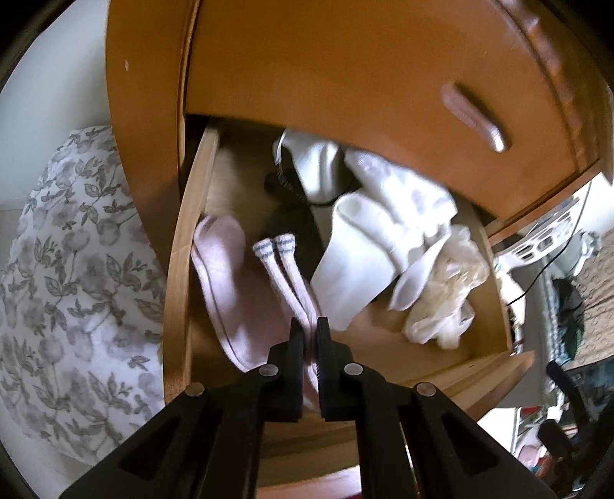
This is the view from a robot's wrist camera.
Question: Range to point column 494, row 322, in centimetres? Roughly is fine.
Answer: 24 centimetres

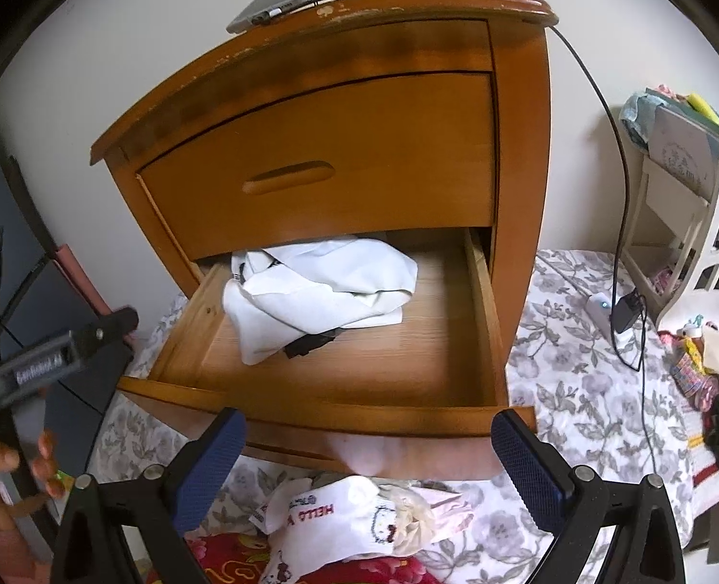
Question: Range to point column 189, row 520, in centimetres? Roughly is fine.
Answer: 6 centimetres

